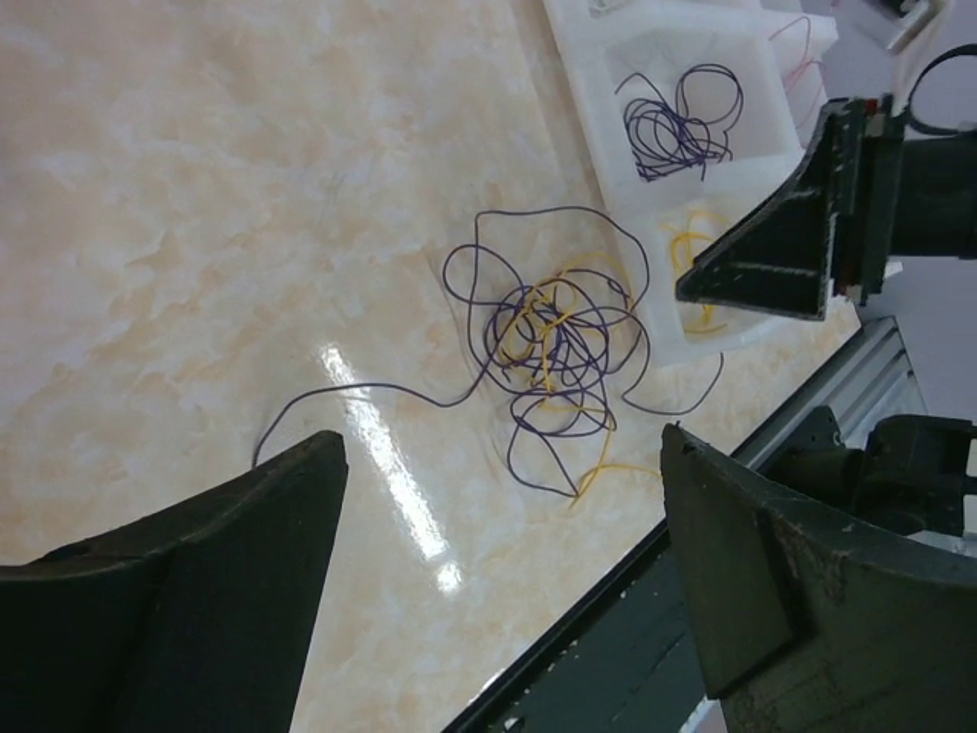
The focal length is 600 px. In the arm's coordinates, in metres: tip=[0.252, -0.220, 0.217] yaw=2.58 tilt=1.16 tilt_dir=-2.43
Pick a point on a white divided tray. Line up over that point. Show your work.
White divided tray: pixel (612, 41)
Spot straight below the gripper: (292, 468)
Offset right in the image ≈ 0.186 m
Offset up in the image ≈ 0.300 m
Image right, in the arm's axes = (cos(yaw), sin(yaw)) = (cos(2.58), sin(2.58)) = (-0.846, 0.533)
Image up, in the arm's axes = (-sin(yaw), cos(yaw)) = (-0.533, -0.846)
Move = offset right · image right + offset up · image up = 0.186 · (-0.846, 0.533) + 0.300 · (-0.533, -0.846) = (-0.317, -0.155) m
Target = tip + move = (0.252, -0.220) + (-0.317, -0.155) = (-0.065, -0.375) m
Length of the move = √((-0.317)² + (-0.155)²) = 0.353 m
Lined up before the move (within 0.02 m)? 0.353 ≥ 0.02, so no
